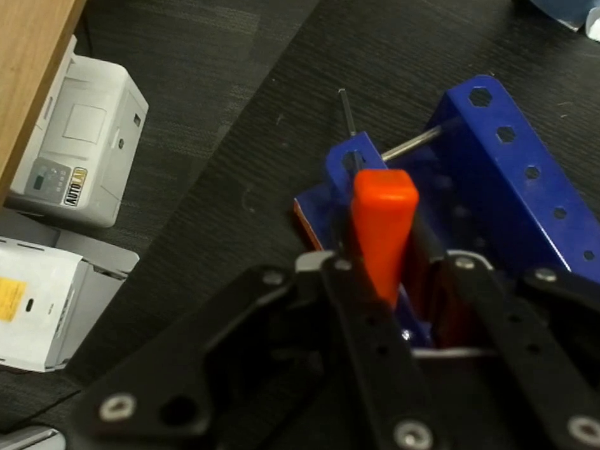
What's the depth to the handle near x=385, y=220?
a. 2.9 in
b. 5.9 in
b.
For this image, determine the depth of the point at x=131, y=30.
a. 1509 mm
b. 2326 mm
a.
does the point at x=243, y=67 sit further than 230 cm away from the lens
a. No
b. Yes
a.
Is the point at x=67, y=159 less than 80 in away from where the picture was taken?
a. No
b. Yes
b.
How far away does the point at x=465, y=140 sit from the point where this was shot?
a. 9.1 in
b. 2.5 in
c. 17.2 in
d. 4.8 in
a.
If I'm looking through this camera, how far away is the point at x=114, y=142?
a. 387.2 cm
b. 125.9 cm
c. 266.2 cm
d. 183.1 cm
b.
